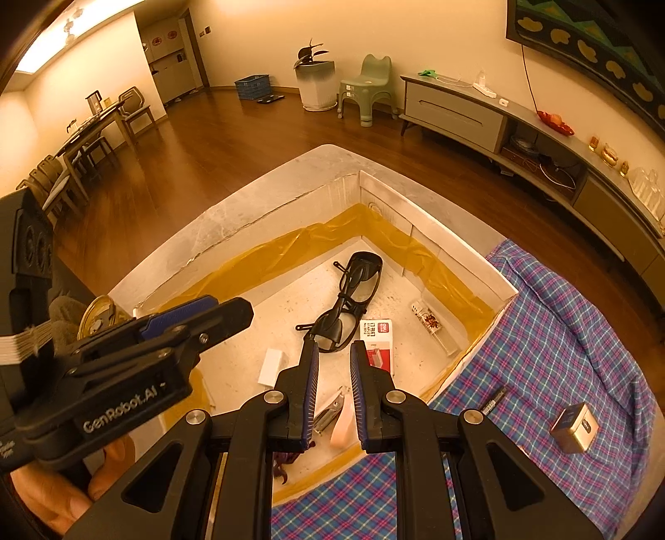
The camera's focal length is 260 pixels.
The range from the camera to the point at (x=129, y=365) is 2.6 inches.
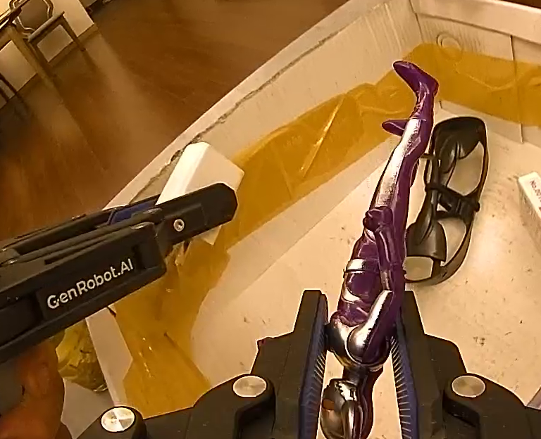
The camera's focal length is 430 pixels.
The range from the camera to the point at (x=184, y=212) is 7.3 inches.
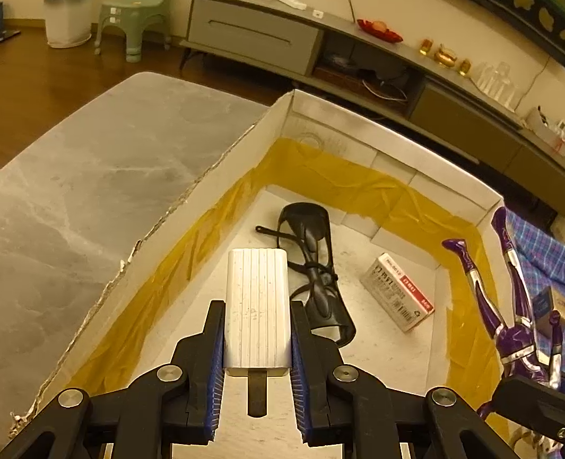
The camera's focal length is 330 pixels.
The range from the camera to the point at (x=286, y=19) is 46.8 inches.
